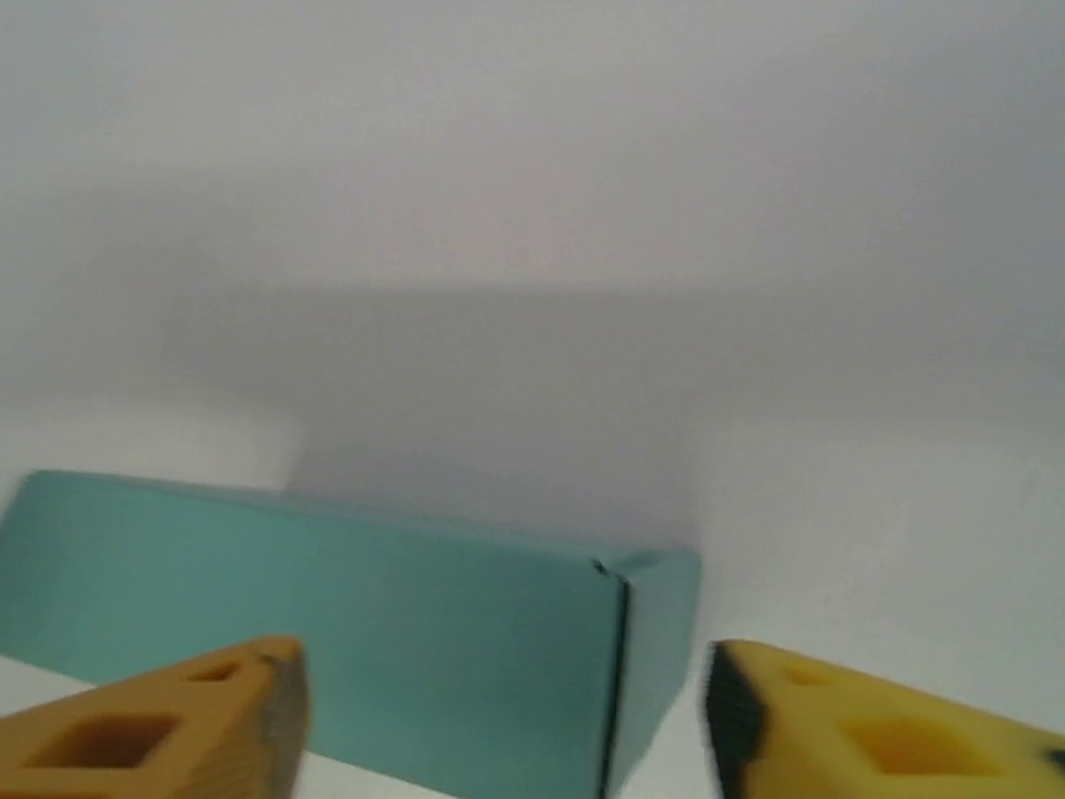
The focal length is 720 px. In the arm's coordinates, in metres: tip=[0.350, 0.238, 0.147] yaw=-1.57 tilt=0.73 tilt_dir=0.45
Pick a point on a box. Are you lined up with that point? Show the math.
Box: pixel (502, 672)
Going straight down, the gripper lands at: (572, 651)
Gap right in the picture ~ -0.013 m
Gap up in the picture ~ -0.004 m
Picture right, in the arm's axes = (cos(yaw), sin(yaw)) = (cos(-1.57), sin(-1.57)) = (0.001, -1.000)
Picture up, in the arm's axes = (-sin(yaw), cos(yaw)) = (1.000, 0.001)
Move = gap right * picture right + gap up * picture up = -0.013 * (0.001, -1.000) + (-0.004) * (1.000, 0.001) = (-0.004, 0.013) m
Goal = tip + move = (0.350, 0.238) + (-0.004, 0.013) = (0.346, 0.251) m
Distance to move = sqrt((-0.004)**2 + 0.013**2) = 0.014 m
Lined up (within 0.02 m)? 0.014 < 0.02, so yes
